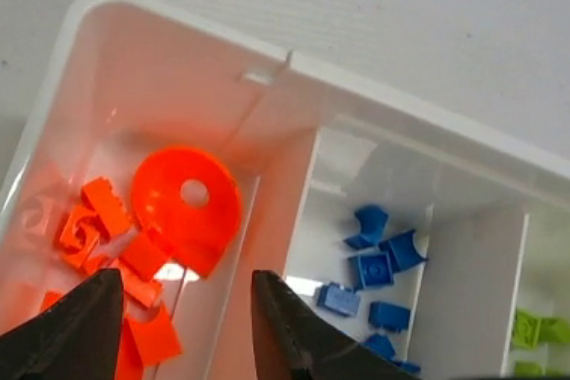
Along the approach direction, how far is the small orange-red lego cube at (x=156, y=337) past the fingertips? Roughly 26 millimeters.
What lateral offset separates the small orange-red lego cube at (x=156, y=337) from the gripper's fingertips? 18 millimeters to the left.
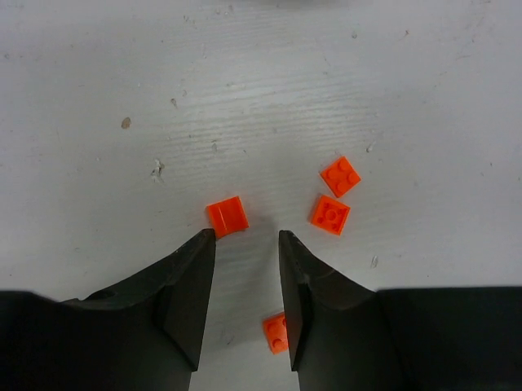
Along the approach direction, how far is the small orange-red lego cube at (x=227, y=216) past the fingertips? Roughly 9 millimeters.
What lateral offset separates the small orange-red lego cube at (x=227, y=216) from the gripper's fingertips? 11 millimeters to the left.
